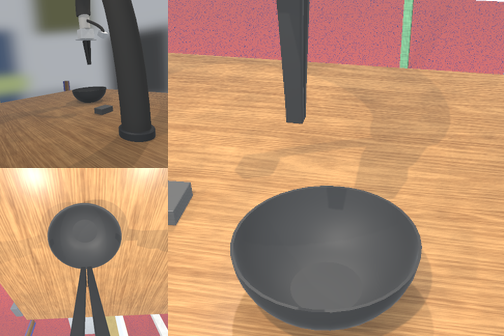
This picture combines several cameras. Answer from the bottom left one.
Question: In this picture, how far from the camera is pixel [47, 238]? Round it.
Answer: 0.35 m

Question: Estimate how far pixel [38, 302] lies from the bowl near [84, 236] in the physical scene. Round it.
Answer: 0.44 m

Question: I'm wondering how far pixel [166, 250] is from pixel [18, 189]. Round it.
Answer: 0.49 m

Question: What is the distance between the camera and the bowl near [84, 236]? Round it.
Answer: 0.34 m

Question: Find the depth of pixel [112, 327]. Round it.
Answer: 1.79 m

Question: In terms of distance from the camera, does pixel [38, 302] exceed pixel [18, 189]?
Answer: yes

Question: which one is more distant pixel [106, 186] or pixel [101, 225]
Answer: pixel [101, 225]

Question: I'm wondering how far pixel [47, 238] is from pixel [112, 327]. Round it.
Answer: 2.02 m

